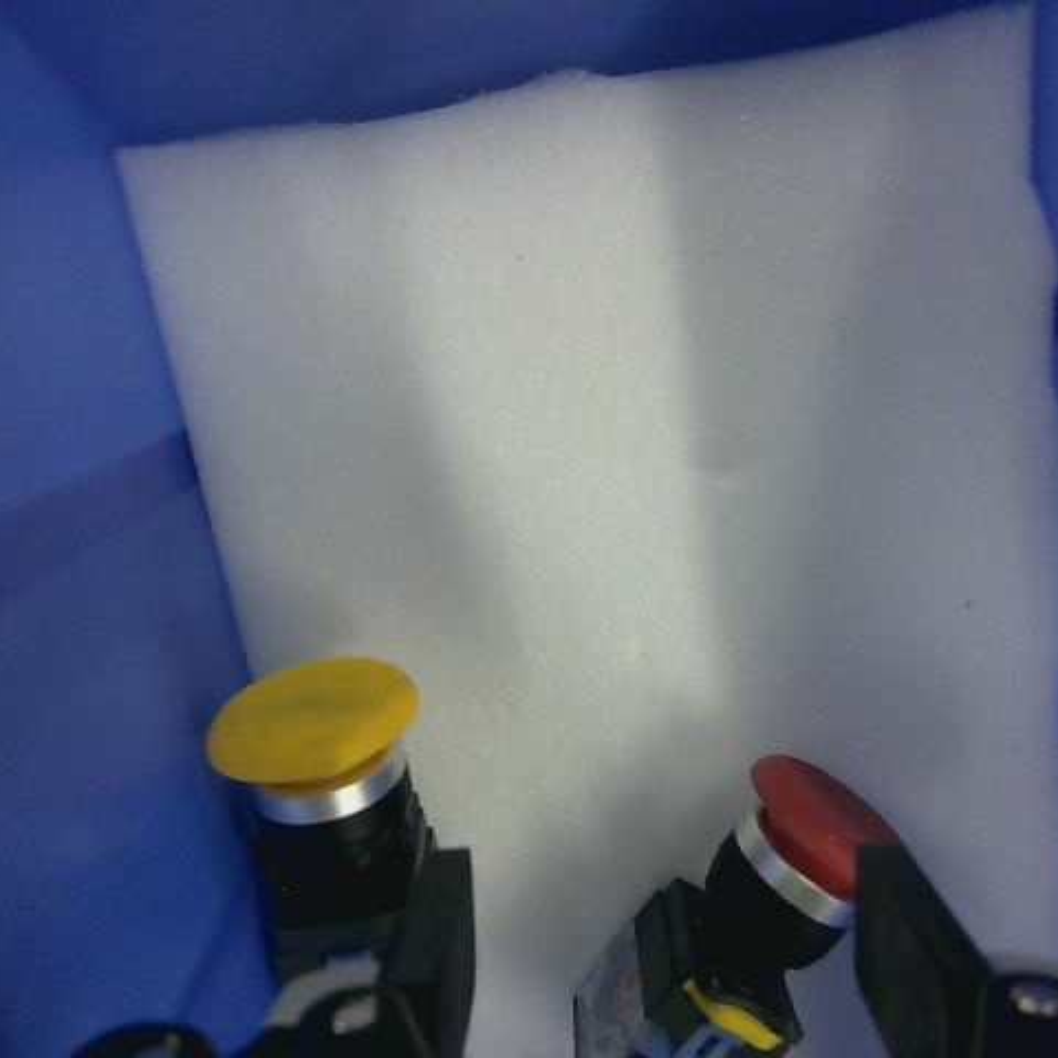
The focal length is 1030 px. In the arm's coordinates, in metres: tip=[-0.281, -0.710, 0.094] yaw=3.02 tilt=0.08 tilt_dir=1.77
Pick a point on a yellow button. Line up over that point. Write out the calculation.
Yellow button: at (305, 726)
Spot straight below the gripper: (633, 737)
Error right in the picture ≈ -0.061 m
Error up in the picture ≈ 0.019 m
Picture right, in the arm's axes = (cos(yaw), sin(yaw)) = (cos(3.02), sin(3.02)) = (-0.993, 0.121)
Picture up, in the arm's axes = (-sin(yaw), cos(yaw)) = (-0.121, -0.993)
Move = error right * picture right + error up * picture up = -0.061 * (-0.993, 0.121) + 0.019 * (-0.121, -0.993) = (0.058, -0.026) m
Goal = tip + move = (-0.281, -0.710) + (0.058, -0.026) = (-0.223, -0.736) m
Distance to move = sqrt(0.058^2 + (-0.026)^2) = 0.064 m
Lined up already (within 0.02 m)? 0.064 >= 0.02, so no
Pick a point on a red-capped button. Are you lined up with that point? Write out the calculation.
Red-capped button: at (814, 821)
Spot straight below the gripper: (633, 737)
Error right in the picture ≈ 0.034 m
Error up in the picture ≈ -0.008 m
Picture right, in the arm's axes = (cos(yaw), sin(yaw)) = (cos(3.02), sin(3.02)) = (-0.993, 0.121)
Picture up, in the arm's axes = (-sin(yaw), cos(yaw)) = (-0.121, -0.993)
Move = error right * picture right + error up * picture up = 0.034 * (-0.993, 0.121) + (-0.008) * (-0.121, -0.993) = (-0.033, 0.012) m
Goal = tip + move = (-0.281, -0.710) + (-0.033, 0.012) = (-0.314, -0.698) m
Distance to move = sqrt((-0.033)^2 + 0.012^2) = 0.035 m
Lined up (within 0.02 m)? 0.035 >= 0.02, so no
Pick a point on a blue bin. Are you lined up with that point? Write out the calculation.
Blue bin: at (65, 898)
Spot straight below the gripper: (633, 737)
Error right in the picture ≈ -0.083 m
Error up in the picture ≈ 0.012 m, after correcting for the viewing angle (in raw pixels, the point is below the landing spot)
Picture right, in the arm's axes = (cos(yaw), sin(yaw)) = (cos(3.02), sin(3.02)) = (-0.993, 0.121)
Picture up, in the arm's axes = (-sin(yaw), cos(yaw)) = (-0.121, -0.993)
Move = error right * picture right + error up * picture up = -0.083 * (-0.993, 0.121) + 0.012 * (-0.121, -0.993) = (0.081, -0.022) m
Goal = tip + move = (-0.281, -0.710) + (0.081, -0.022) = (-0.200, -0.732) m
Distance to move = sqrt(0.081^2 + (-0.022)^2) = 0.084 m
Lined up (within 0.02 m)? 0.084 >= 0.02, so no
